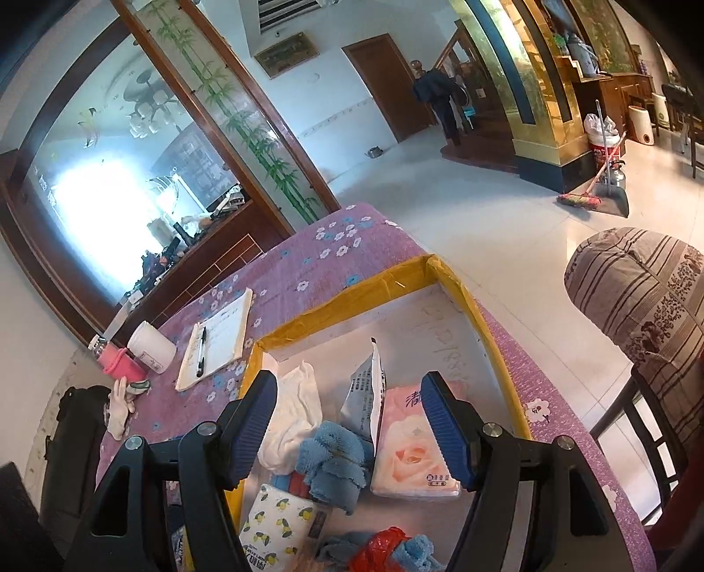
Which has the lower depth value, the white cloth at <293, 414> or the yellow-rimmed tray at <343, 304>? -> Should be the white cloth.
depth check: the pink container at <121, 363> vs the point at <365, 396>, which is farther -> the pink container
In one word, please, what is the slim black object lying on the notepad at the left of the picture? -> Pen
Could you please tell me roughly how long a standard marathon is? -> About 42 kilometres
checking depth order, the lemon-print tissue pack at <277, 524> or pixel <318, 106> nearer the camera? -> The lemon-print tissue pack at <277, 524>.
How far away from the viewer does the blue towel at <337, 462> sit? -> I'd say 15.0 cm.
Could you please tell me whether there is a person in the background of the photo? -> Yes, a person is standing in the background.
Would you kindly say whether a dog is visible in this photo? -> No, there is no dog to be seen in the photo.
